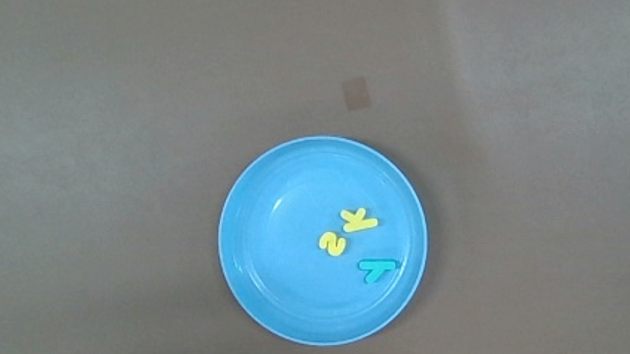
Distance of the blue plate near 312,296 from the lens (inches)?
About 22.2 inches.
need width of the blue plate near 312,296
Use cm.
Around 19.6 centimeters across.
